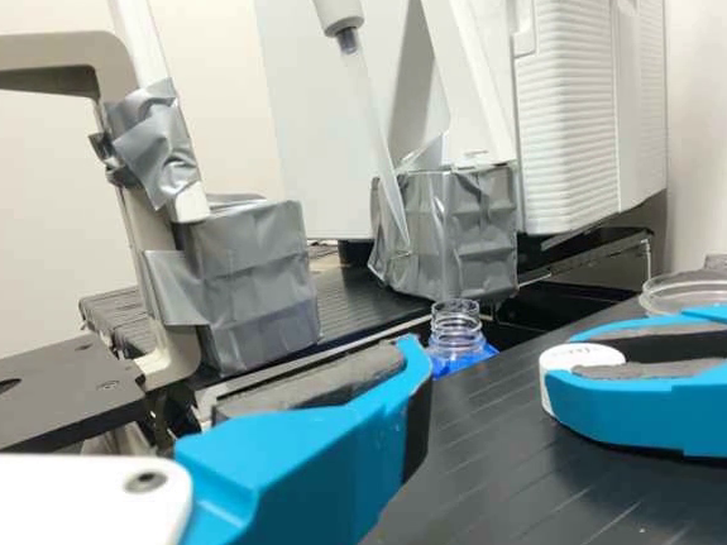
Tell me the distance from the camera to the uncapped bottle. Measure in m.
0.38 m.
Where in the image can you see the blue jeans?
No blue jeans in view.
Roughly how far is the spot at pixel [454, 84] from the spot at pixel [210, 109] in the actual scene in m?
0.73 m.
